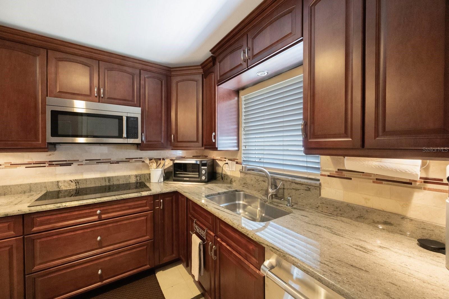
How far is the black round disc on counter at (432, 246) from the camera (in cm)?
83.9
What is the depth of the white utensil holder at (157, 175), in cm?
235.4
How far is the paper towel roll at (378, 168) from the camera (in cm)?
90.8
